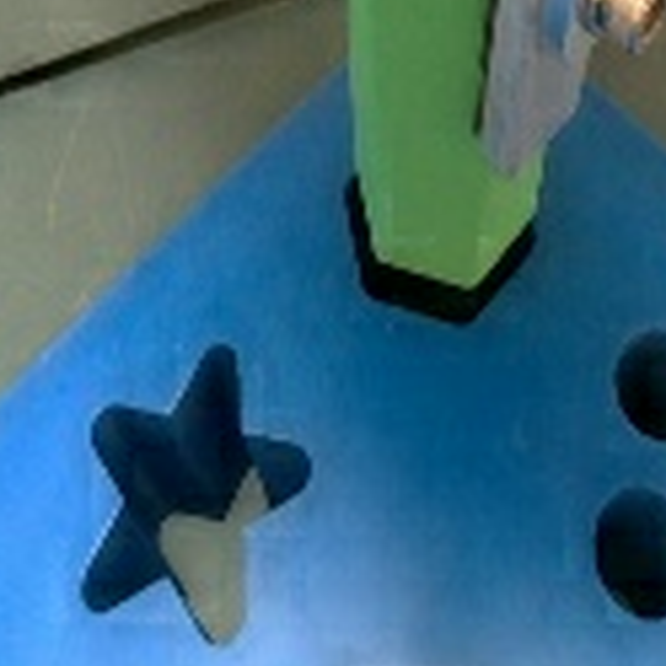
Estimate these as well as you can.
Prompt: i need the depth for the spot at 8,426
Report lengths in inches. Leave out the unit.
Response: 7.1

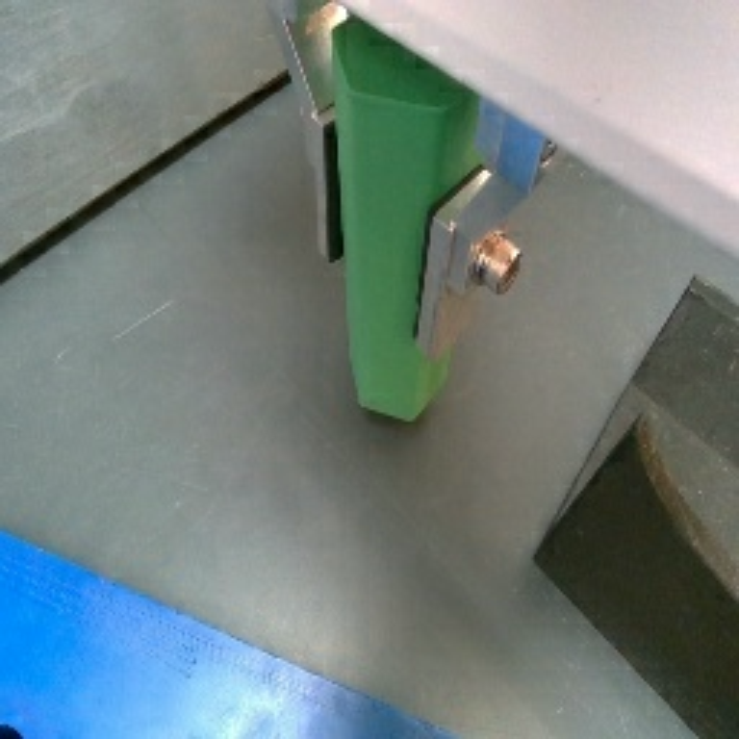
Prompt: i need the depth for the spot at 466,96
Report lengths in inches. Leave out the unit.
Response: 3.9

